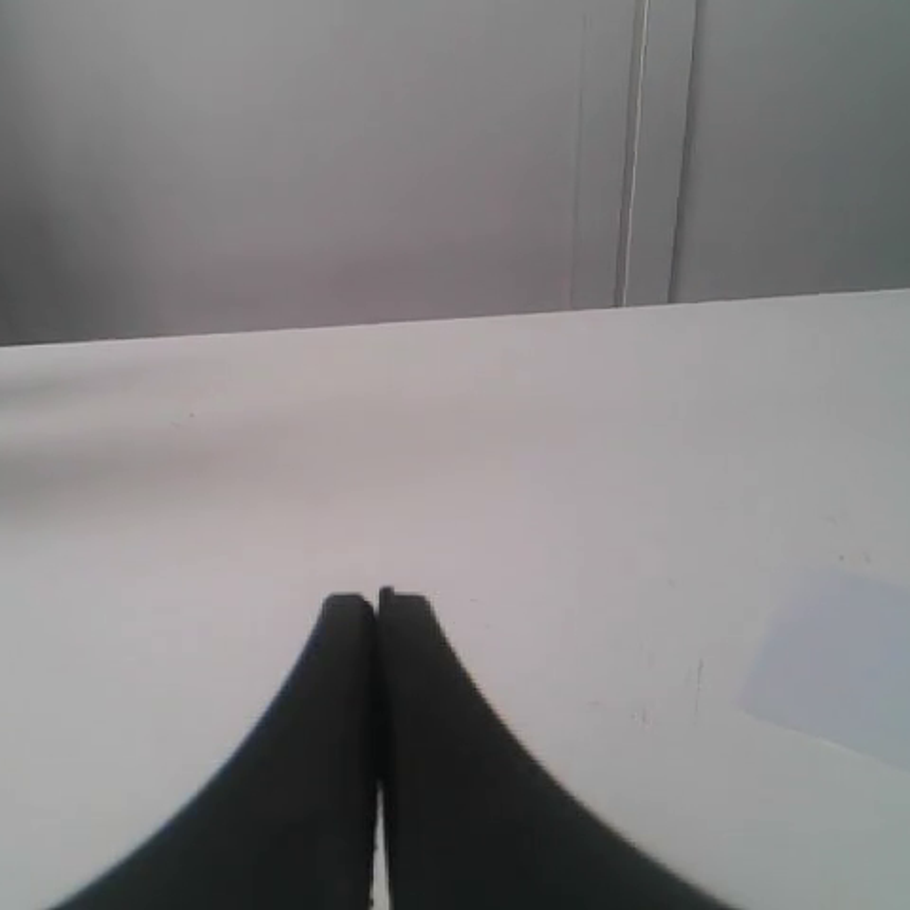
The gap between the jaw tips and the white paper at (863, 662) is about 33 cm.
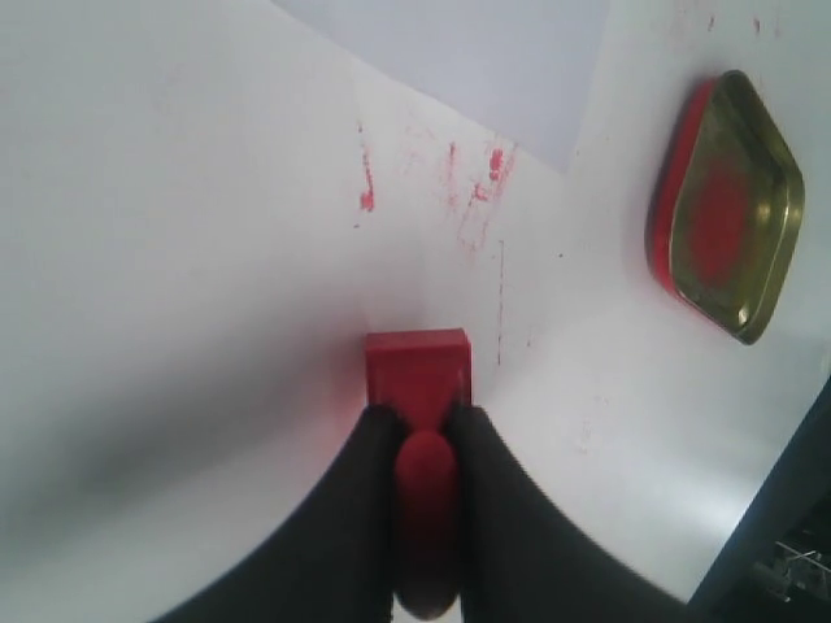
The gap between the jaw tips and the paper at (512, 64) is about 10 cm.
